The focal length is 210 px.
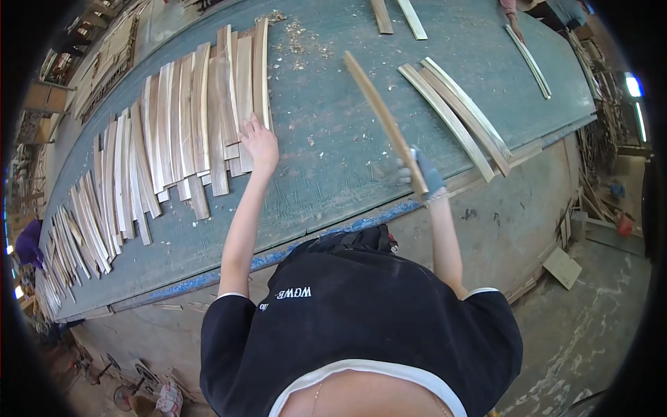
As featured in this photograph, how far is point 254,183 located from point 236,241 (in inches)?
4.51

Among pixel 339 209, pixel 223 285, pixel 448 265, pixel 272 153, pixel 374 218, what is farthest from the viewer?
pixel 374 218

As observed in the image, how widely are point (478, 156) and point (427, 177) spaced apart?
9.91 inches

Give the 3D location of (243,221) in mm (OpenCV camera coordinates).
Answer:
(-159, 19, 356)

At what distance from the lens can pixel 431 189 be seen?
1.317 ft

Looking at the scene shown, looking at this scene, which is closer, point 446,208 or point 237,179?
point 446,208

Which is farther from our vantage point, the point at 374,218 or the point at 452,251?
the point at 374,218

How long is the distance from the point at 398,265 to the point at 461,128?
19.26 inches

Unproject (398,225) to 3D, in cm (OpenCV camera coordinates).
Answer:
(44.0, 10.2, 139.3)

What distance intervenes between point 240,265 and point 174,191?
389 millimetres

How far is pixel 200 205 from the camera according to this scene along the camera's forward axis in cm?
49.9

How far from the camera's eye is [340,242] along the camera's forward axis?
1.419 feet

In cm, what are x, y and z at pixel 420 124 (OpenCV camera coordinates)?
(24.5, -24.1, 52.8)

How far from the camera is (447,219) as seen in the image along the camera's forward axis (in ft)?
1.256

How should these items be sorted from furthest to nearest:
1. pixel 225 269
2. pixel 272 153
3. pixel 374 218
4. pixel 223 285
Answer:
pixel 374 218 > pixel 272 153 > pixel 225 269 > pixel 223 285

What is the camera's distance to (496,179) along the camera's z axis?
1395 mm

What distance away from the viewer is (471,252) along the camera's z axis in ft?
4.792

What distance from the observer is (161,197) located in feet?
1.601

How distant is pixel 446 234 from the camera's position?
0.379 metres

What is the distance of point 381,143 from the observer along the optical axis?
1.729ft

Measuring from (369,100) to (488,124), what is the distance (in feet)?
1.302

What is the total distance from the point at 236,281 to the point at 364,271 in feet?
0.648

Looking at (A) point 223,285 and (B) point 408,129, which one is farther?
(B) point 408,129
